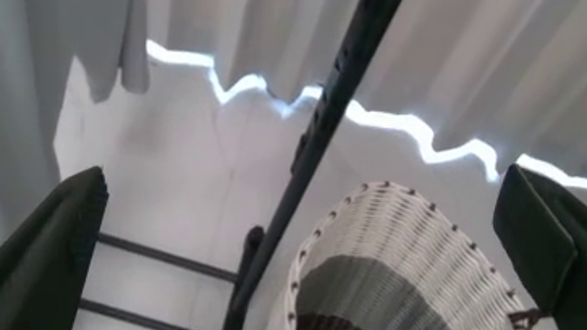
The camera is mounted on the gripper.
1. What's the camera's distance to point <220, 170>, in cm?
It's roughly 122.5 cm from the lens.
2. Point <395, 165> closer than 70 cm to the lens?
No
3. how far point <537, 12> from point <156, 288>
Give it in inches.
Estimated: 38.4 in.
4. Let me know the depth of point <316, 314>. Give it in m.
Point <316, 314> sits about 0.885 m away.
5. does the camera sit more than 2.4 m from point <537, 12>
No
